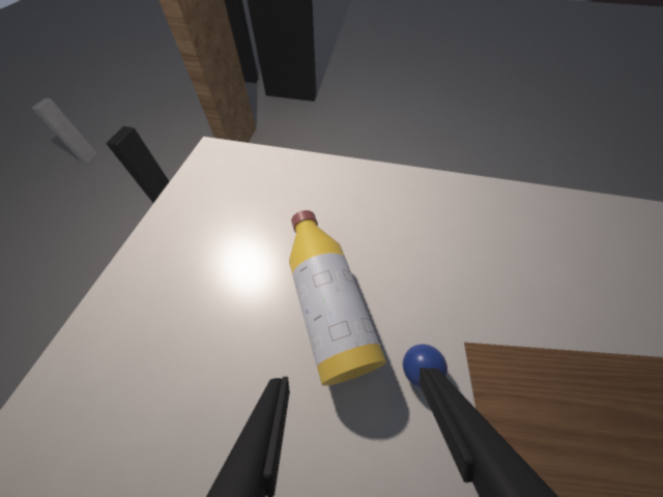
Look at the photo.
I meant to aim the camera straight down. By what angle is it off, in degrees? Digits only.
33
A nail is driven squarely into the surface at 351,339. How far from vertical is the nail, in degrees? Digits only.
7
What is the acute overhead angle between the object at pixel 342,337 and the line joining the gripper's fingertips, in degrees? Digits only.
76
